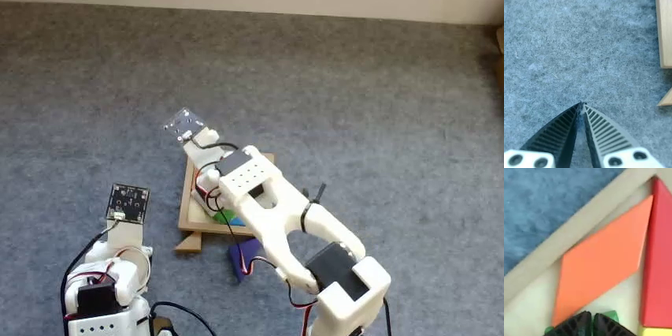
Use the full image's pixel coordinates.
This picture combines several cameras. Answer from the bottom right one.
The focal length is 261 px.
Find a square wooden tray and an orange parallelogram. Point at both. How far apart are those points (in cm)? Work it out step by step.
Square wooden tray: at (566, 240), depth ≈ 12.0 cm
Orange parallelogram: at (600, 261), depth ≈ 12.1 cm
Offset in the image plane ≈ 1.8 cm
Depth offset = 12.1 - 12.0 = 0.1 cm
Straight-line distance = sqrt(offset in the image plane^2 + depth offset^2) = sqrt(1.8^2 + 0.1^2) = 1.8 cm
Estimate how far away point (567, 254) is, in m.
0.119
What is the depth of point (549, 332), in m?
0.105
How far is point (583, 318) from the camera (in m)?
0.118
